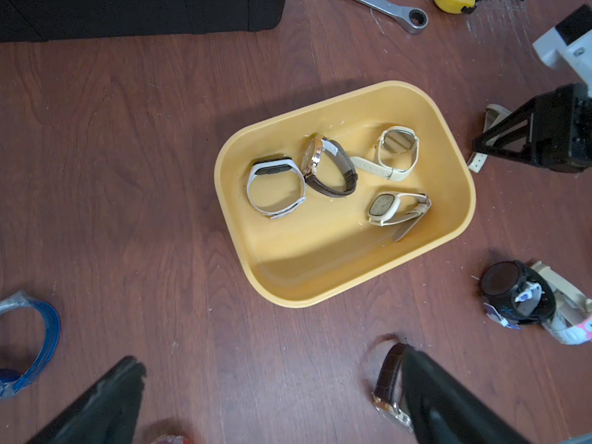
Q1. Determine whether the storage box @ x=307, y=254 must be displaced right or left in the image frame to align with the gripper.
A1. Left

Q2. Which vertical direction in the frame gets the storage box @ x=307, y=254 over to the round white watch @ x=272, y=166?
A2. Up

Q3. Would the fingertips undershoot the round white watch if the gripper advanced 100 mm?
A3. Yes

